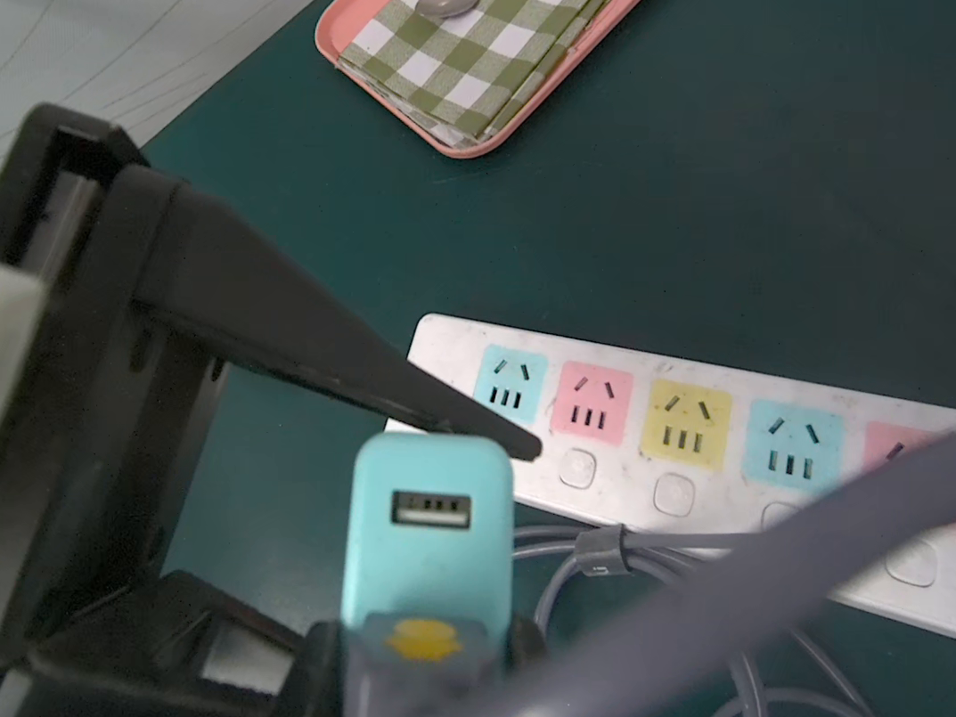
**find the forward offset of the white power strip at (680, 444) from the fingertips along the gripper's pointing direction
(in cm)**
~16.0 cm

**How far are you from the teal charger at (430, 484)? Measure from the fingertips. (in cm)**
~2.7 cm

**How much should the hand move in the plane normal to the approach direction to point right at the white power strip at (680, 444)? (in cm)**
right 12.0 cm, then down 8.3 cm

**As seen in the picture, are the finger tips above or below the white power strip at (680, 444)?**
below

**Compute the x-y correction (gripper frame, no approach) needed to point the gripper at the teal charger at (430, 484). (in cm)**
right 0.2 cm, then up 2.5 cm

